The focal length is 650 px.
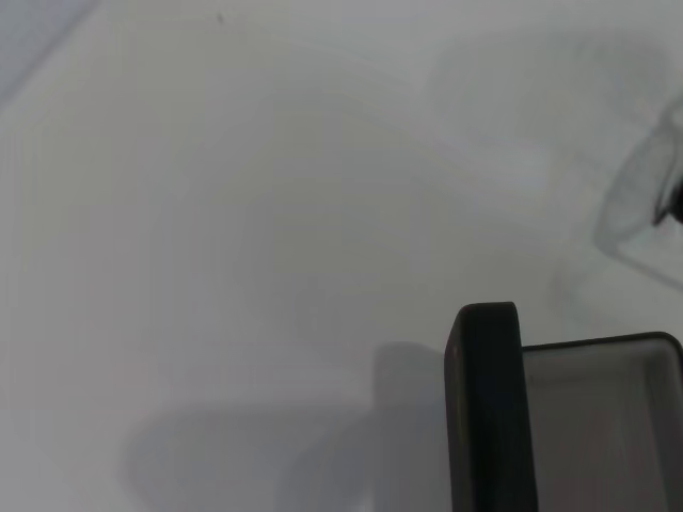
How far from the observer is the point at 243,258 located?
0.305m

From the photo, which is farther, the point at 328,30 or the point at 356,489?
the point at 328,30

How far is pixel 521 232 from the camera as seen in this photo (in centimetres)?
28.8

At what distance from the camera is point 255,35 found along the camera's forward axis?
0.345 m

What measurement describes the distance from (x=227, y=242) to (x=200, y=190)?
32 millimetres

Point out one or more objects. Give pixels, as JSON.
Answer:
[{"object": "glasses", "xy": [640, 192]}]

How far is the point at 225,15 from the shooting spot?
13.82 inches

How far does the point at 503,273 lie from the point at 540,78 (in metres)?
0.098

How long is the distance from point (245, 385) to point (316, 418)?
0.035 m

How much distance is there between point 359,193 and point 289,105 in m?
0.062

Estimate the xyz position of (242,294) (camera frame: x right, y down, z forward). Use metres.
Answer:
(-0.042, 0.017, 0.300)

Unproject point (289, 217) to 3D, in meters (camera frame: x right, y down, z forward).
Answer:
(-0.021, -0.020, 0.309)

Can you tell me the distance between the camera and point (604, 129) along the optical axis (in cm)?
29.6

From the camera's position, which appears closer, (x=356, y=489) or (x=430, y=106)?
(x=356, y=489)

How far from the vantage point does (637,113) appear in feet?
0.971

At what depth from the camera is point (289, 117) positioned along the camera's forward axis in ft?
1.068

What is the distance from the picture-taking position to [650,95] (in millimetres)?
298
